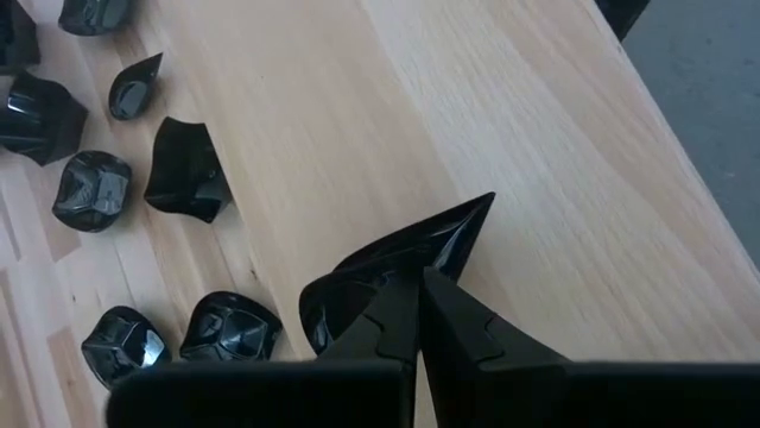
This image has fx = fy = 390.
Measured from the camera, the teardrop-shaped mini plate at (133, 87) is 39.7 cm away.
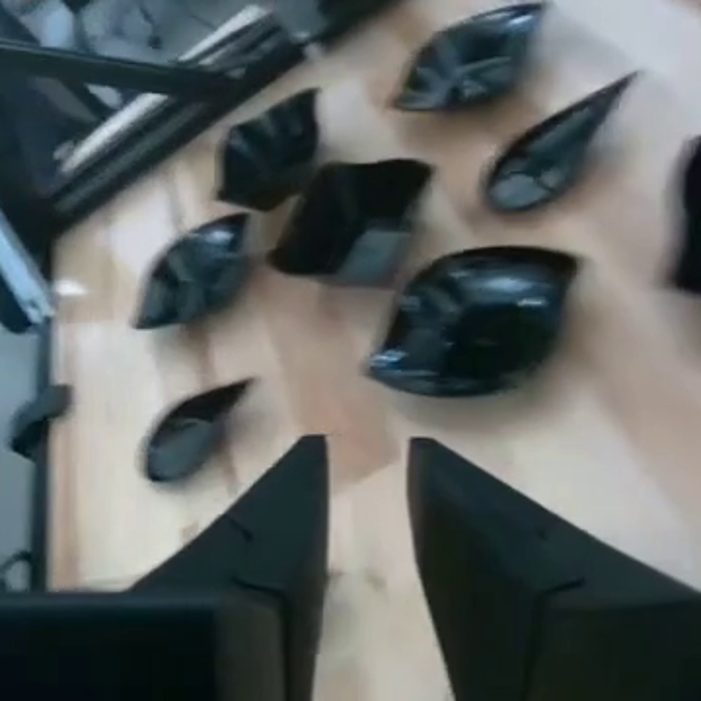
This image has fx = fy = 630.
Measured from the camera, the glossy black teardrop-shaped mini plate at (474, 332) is 29.0 cm away.
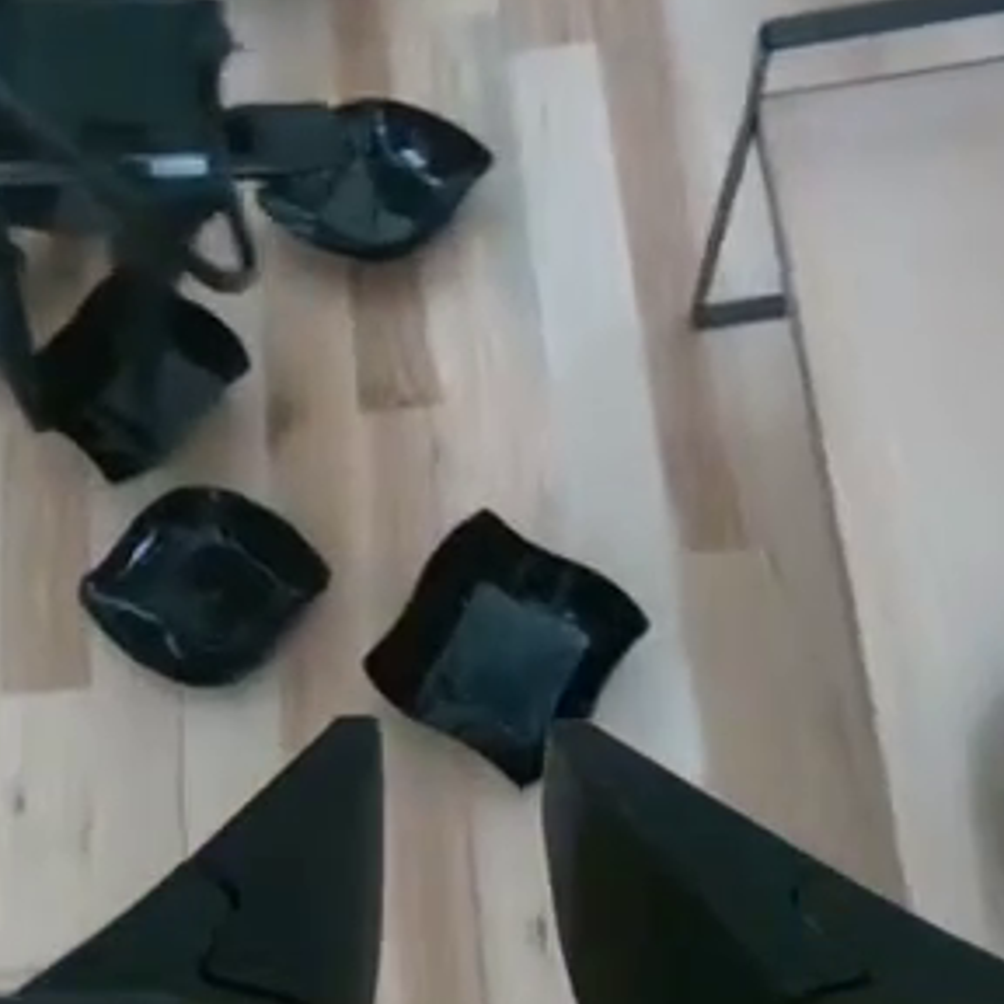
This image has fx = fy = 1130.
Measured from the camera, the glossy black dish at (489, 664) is 45.2 cm away.
